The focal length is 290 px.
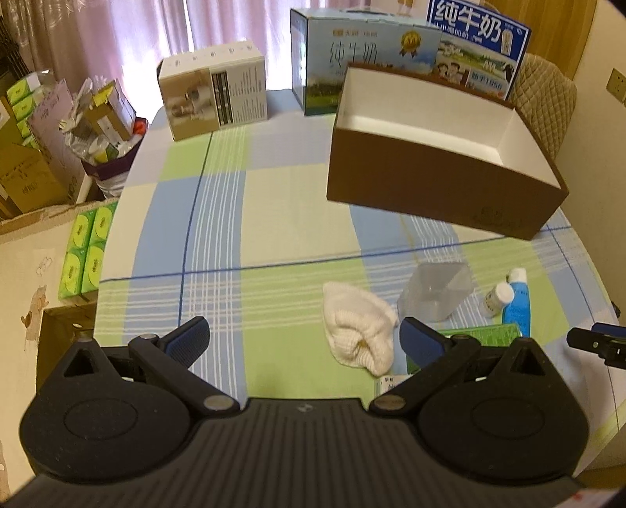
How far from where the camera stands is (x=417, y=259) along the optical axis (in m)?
0.357

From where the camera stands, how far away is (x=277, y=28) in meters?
1.120

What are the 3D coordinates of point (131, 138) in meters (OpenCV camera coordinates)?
(-0.635, -0.403, 0.874)

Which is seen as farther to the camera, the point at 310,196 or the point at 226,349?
the point at 310,196

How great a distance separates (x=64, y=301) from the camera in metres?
0.493

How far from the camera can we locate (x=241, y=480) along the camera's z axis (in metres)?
0.038

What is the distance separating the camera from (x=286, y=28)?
1126 mm

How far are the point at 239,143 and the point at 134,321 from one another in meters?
0.337

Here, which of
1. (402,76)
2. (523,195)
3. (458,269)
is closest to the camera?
(458,269)

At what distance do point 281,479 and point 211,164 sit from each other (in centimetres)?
47.3

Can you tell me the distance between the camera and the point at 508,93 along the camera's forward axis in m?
0.477

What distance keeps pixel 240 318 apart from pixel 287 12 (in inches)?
55.67

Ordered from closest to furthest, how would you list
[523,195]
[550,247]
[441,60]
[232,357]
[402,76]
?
[232,357]
[523,195]
[550,247]
[402,76]
[441,60]

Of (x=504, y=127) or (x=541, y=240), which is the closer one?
(x=541, y=240)

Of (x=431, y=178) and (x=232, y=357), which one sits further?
(x=431, y=178)

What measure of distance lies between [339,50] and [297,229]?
1.091 feet

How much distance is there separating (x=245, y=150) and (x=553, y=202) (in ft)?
1.622

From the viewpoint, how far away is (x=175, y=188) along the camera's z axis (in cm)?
41.9

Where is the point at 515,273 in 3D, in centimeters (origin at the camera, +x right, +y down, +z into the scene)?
(28.0, 3.3, 31.6)

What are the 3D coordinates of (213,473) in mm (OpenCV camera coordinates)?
(-16, 40, 38)

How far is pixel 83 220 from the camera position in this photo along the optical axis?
24.27 inches

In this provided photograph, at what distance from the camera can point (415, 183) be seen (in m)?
0.346

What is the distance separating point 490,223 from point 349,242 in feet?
0.714
